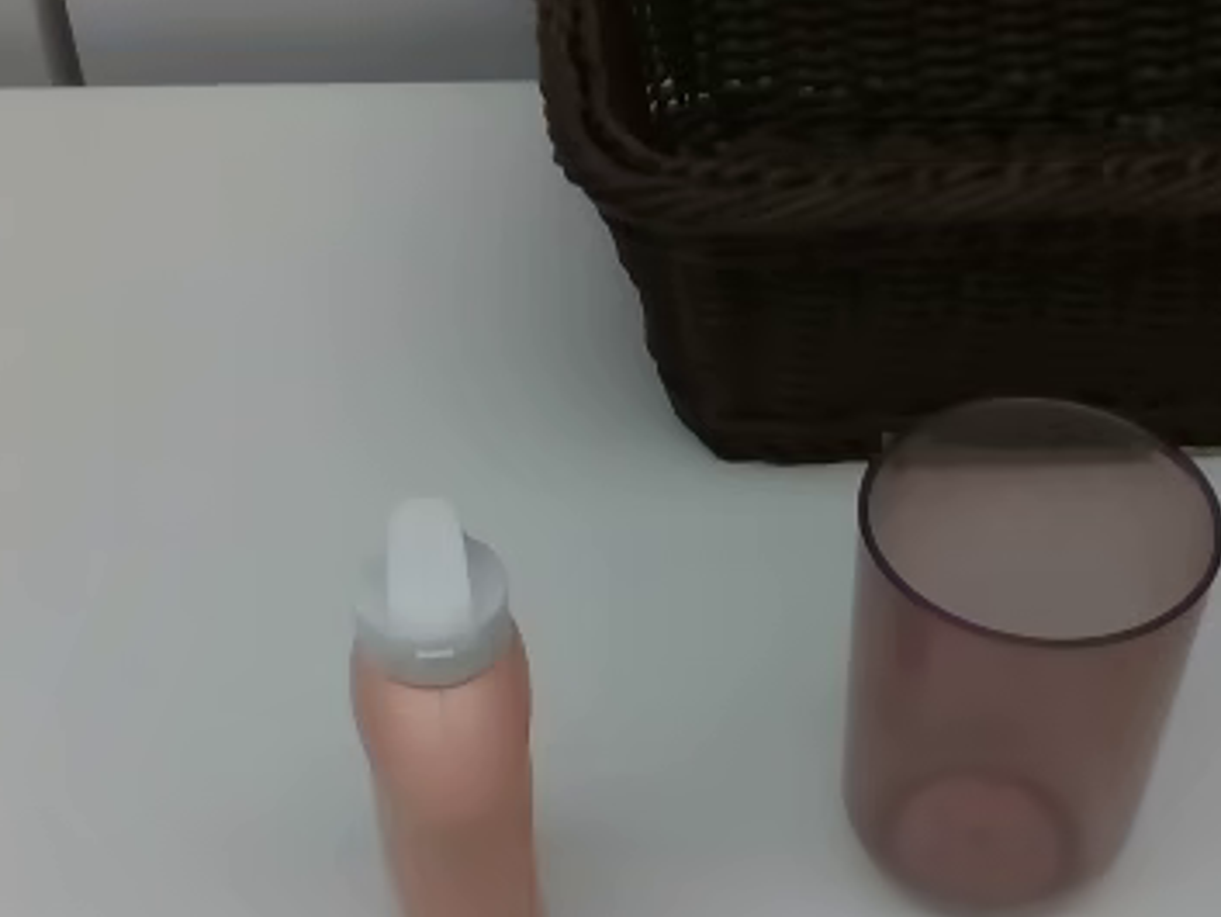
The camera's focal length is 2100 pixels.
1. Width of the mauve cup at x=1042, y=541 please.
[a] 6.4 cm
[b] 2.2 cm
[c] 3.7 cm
a
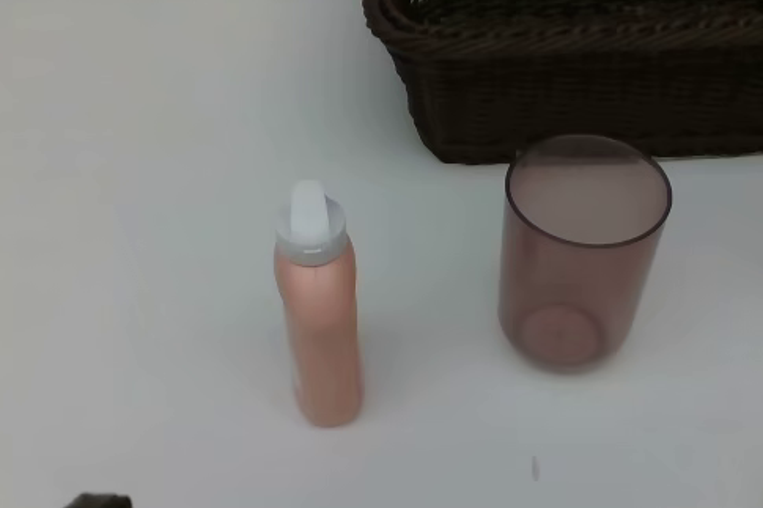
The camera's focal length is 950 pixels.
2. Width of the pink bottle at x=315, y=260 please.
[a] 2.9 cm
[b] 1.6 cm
a
